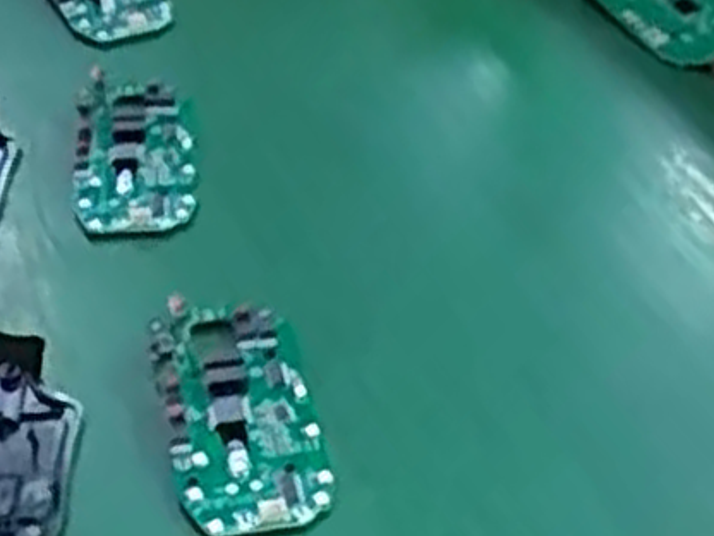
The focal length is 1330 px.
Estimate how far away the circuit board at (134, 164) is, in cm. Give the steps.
Edge pixels: (99, 70), (99, 238)
True size: about 6.4 cm
Size in the image = 238 - 70 = 168 px
Depth = focal length * true size / size in the image = 1330 * 6.4 / 168 = 50.7 cm
